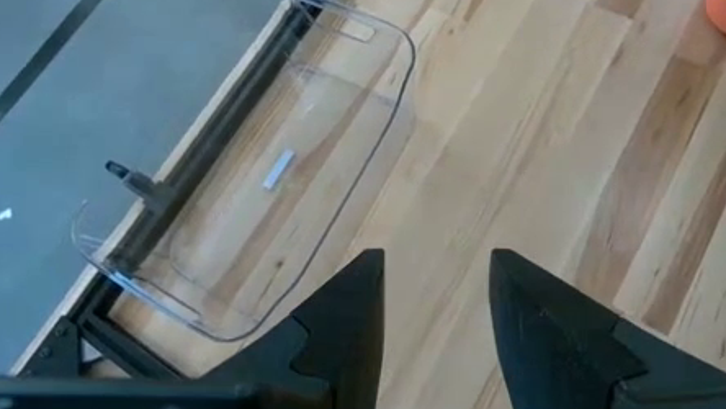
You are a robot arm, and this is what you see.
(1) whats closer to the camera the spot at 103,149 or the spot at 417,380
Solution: the spot at 417,380
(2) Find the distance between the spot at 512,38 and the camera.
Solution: 19.1 inches
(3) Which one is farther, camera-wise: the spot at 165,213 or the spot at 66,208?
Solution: the spot at 66,208
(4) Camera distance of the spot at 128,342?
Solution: 17.8 inches
